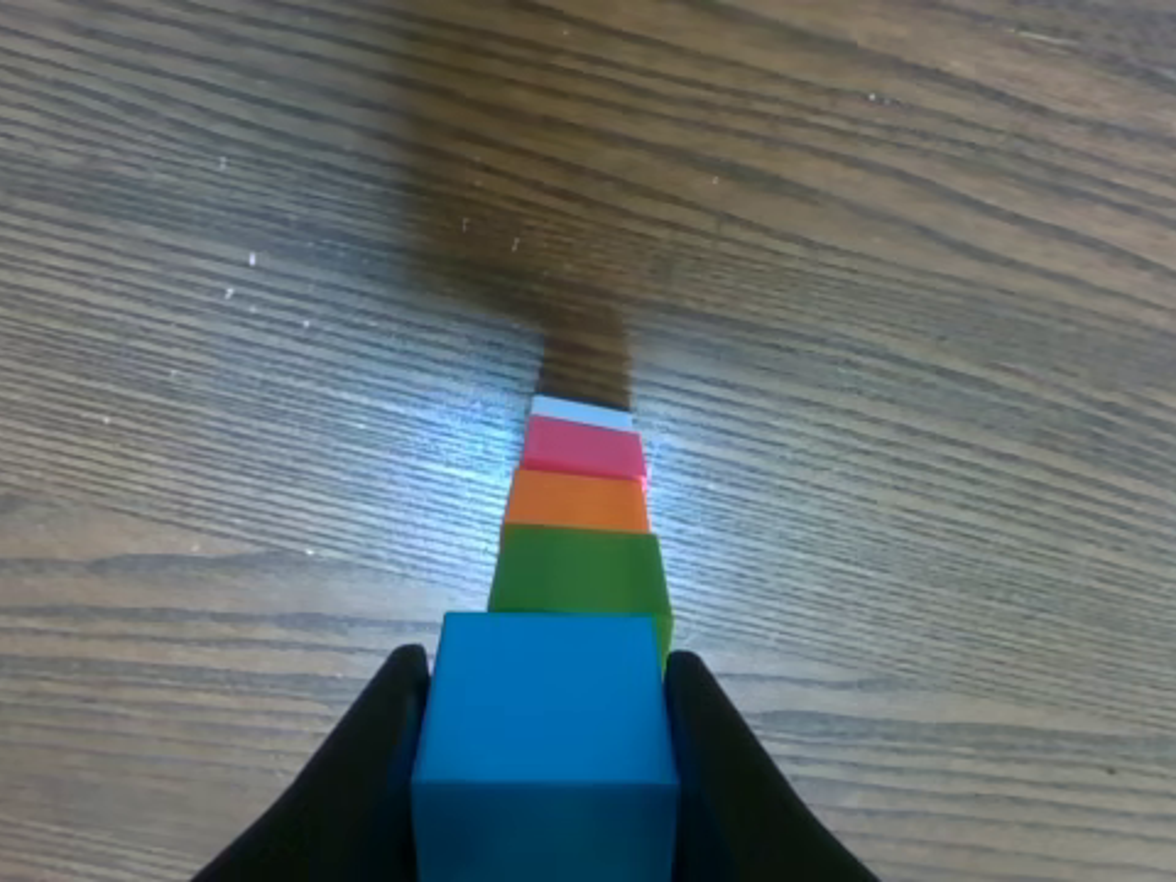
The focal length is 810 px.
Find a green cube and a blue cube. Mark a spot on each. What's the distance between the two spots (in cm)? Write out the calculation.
Green cube: pixel (569, 572), depth ~ 12.6 cm
Blue cube: pixel (547, 785), depth ~ 8.0 cm
Offset in the image plane ~ 1.5 cm
Depth offset = 12.6 - 8.0 = 4.6 cm
Total distance = sqrt(offset in the image plane**2 + depth offset**2) = sqrt(1.5**2 + 4.6**2) = 4.8 cm
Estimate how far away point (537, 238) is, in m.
0.194
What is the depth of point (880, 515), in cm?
21.4
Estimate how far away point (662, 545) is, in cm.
21.9
